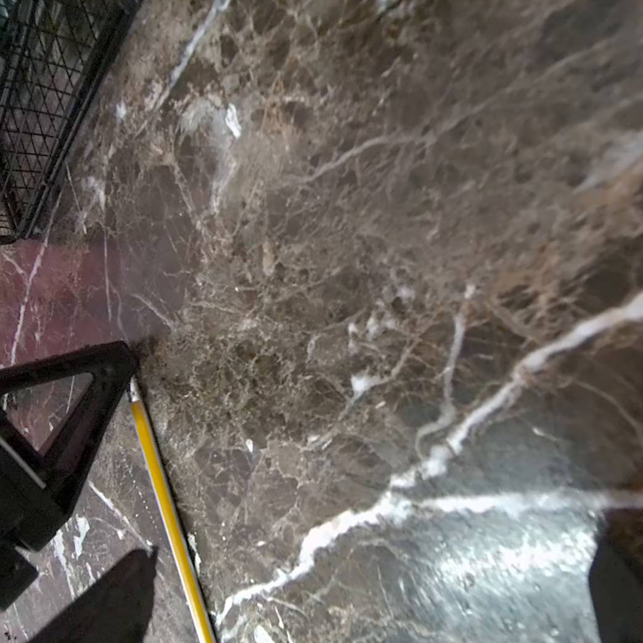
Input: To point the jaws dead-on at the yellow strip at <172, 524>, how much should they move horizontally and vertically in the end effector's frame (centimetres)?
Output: 9.9 centimeters to the left, 9.2 centimeters down.
